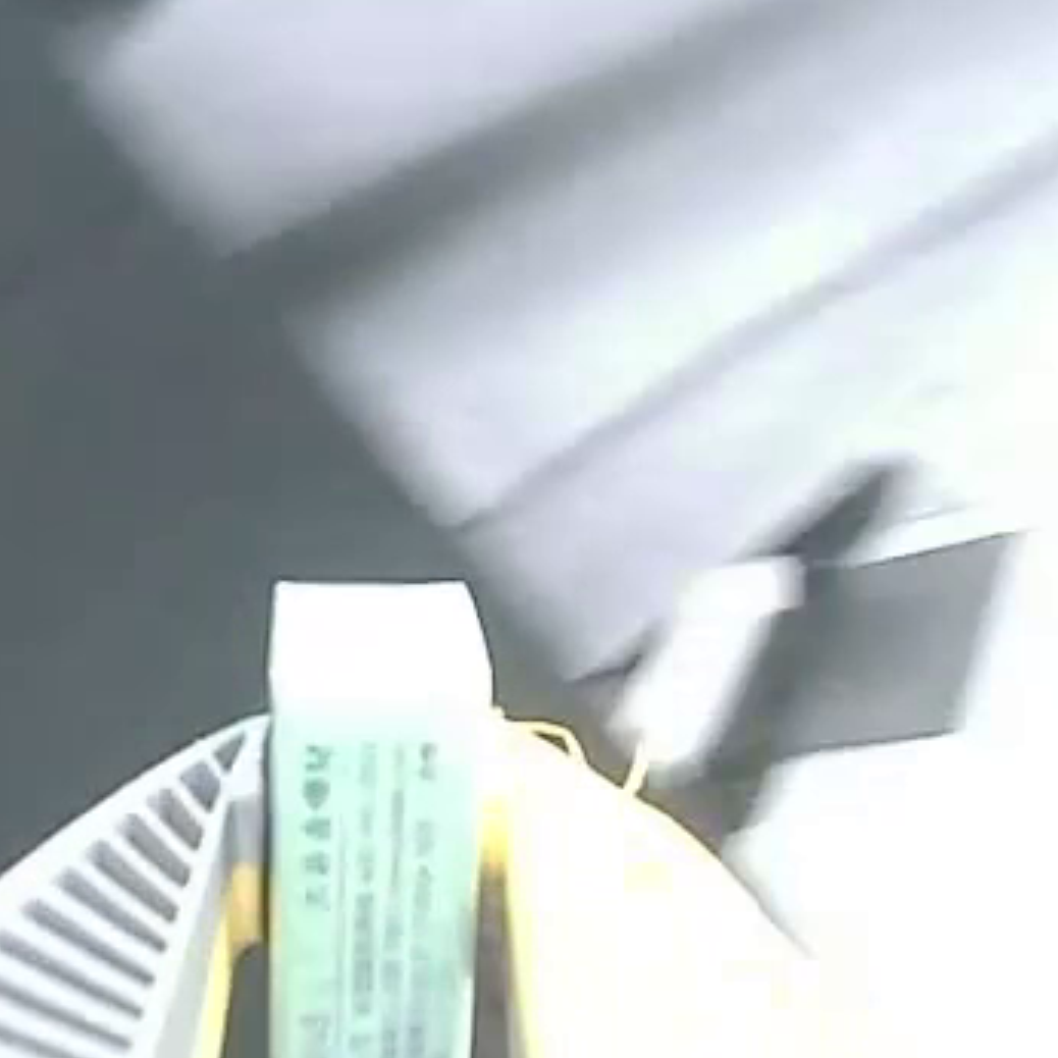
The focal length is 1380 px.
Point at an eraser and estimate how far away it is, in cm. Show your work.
Pixel: (371, 958)
Endpoints: (267, 889), (478, 897)
Span in the image = sqrt((478 - 267)^2 + (897 - 889)^2) = 211 px
Physical span: about 1.8 cm
Distance = focal length * physical span / span in the image = 1380 * 1.8 / 211 = 11.8 cm
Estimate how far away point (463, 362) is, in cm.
56.3
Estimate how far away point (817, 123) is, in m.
0.47
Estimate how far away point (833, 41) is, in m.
0.45
